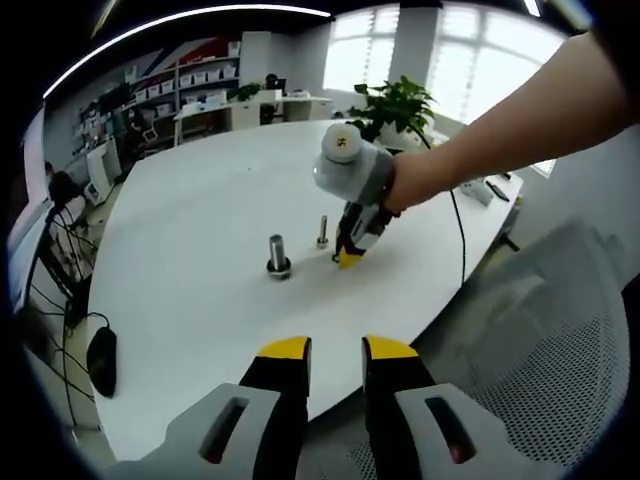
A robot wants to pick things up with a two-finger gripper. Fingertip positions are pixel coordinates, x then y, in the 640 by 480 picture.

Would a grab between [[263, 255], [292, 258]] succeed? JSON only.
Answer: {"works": true}

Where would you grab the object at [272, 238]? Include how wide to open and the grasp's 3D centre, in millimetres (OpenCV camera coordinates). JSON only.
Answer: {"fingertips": [[265, 258], [290, 253]], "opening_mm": 36, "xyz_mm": [-76, 16, 285]}

